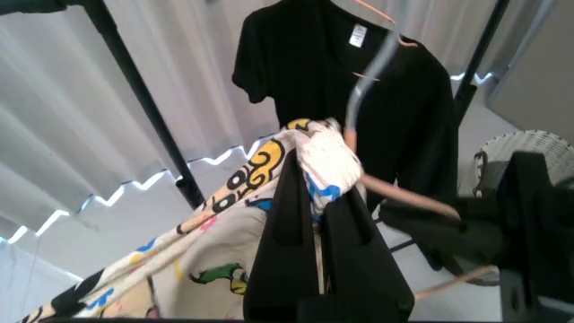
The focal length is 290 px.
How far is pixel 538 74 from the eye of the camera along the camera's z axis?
4.452 ft

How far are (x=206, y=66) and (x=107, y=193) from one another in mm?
818

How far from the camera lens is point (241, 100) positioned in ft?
4.464

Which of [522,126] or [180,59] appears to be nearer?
[180,59]

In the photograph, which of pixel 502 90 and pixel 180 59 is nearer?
pixel 180 59

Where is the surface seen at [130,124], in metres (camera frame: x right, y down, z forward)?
(-0.665, -0.170, 1.249)

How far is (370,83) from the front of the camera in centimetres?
51.7

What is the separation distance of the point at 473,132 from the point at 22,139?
2.091 meters

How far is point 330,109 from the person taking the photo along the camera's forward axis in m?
0.612

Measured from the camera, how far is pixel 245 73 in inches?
26.15

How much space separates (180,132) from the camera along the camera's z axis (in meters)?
1.394

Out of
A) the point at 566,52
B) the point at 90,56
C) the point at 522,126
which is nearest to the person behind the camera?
the point at 90,56

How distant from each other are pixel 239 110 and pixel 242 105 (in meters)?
0.034

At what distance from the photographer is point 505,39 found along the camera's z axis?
1459 millimetres

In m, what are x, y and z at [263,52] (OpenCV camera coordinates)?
(-0.044, -0.230, 0.600)

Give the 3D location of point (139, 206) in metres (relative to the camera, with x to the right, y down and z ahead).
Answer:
(-0.714, 0.213, 1.427)

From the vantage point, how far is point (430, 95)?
18.47 inches

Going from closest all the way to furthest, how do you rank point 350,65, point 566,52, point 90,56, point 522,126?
point 350,65
point 90,56
point 566,52
point 522,126

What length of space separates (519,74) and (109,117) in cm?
193.3

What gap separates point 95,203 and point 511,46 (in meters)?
2.233

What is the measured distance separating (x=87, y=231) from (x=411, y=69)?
1526 mm

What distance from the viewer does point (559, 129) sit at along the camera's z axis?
1354mm

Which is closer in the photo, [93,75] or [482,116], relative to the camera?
[93,75]
